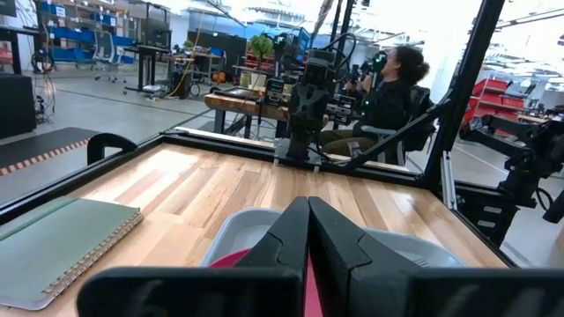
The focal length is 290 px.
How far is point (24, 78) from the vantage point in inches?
107.86

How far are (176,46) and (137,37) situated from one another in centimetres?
72.8

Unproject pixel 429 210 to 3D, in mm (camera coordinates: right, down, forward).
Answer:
(322, 110, 627)

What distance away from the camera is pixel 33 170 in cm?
217.3

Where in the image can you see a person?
[392, 92]

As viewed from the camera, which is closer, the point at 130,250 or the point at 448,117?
the point at 130,250

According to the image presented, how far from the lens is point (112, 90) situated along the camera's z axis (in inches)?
205.57

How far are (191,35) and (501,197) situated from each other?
5611mm

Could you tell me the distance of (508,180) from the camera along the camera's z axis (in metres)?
0.768

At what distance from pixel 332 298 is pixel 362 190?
2.075 ft

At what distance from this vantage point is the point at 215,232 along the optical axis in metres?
0.422

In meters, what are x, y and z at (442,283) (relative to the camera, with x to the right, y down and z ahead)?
(0.020, 0.015, 0.035)

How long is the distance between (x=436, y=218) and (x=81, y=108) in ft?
15.132

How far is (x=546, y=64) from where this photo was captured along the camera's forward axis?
14.978ft

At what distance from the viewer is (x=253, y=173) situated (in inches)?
26.29

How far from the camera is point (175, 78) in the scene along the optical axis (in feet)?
18.073

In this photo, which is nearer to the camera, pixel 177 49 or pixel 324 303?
pixel 324 303

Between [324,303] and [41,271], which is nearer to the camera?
[324,303]
